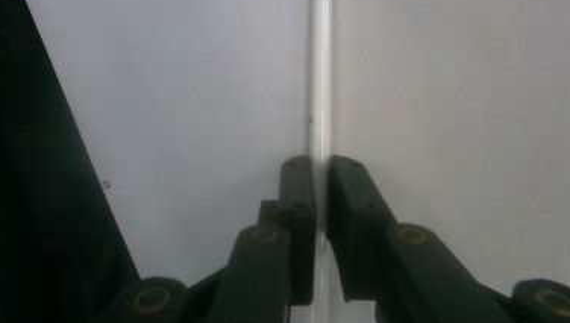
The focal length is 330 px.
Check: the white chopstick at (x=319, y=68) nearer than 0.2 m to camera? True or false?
True
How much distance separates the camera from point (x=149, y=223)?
0.115 m
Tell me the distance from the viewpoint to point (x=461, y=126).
0.108 m
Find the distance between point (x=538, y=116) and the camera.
0.106 m
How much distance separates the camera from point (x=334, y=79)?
0.109 m
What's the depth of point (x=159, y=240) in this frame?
0.116 m
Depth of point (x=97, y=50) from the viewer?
0.112 m
